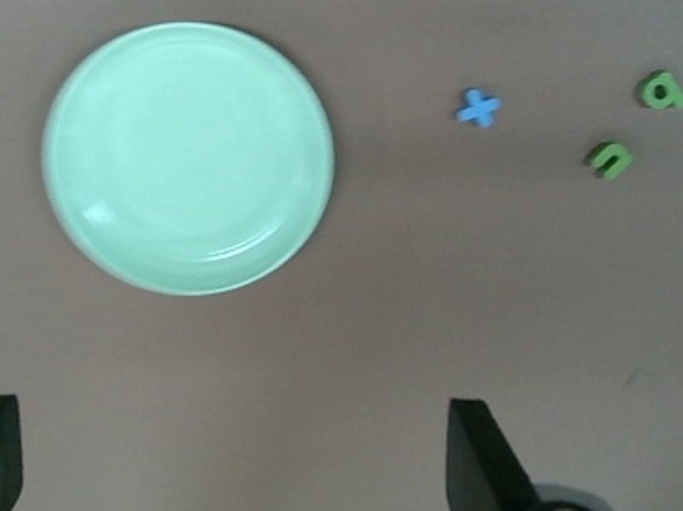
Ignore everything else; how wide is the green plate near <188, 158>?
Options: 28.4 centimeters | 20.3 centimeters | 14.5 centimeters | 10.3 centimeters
20.3 centimeters
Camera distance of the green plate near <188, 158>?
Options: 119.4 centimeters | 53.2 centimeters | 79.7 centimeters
53.2 centimeters
